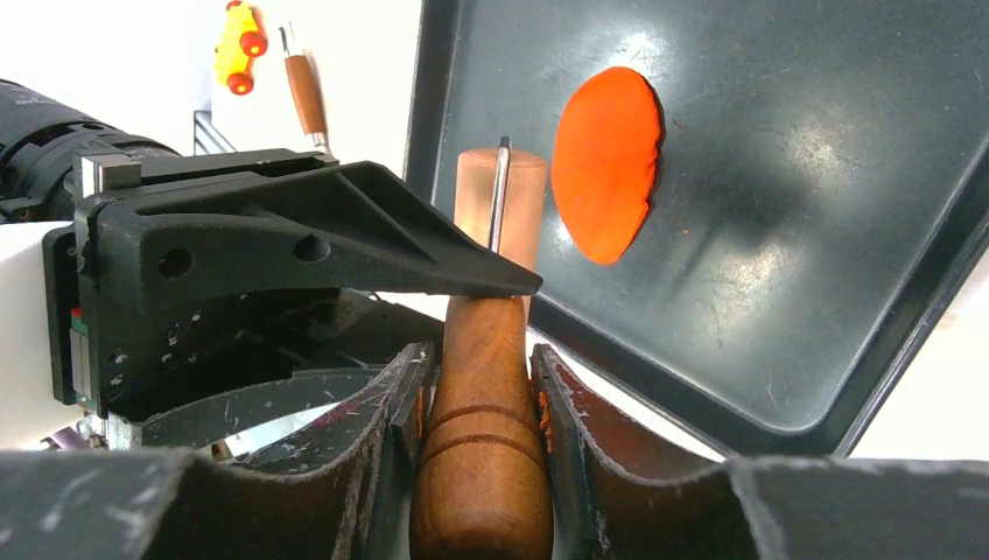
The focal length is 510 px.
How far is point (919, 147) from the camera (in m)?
0.208
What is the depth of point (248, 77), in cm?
61.7
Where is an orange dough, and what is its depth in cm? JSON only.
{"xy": [605, 151], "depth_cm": 30.4}
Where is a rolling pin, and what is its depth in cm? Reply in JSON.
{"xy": [482, 508], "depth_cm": 8.9}
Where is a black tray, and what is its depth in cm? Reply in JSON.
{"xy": [760, 314], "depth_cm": 26.5}
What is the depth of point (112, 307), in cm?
11.8
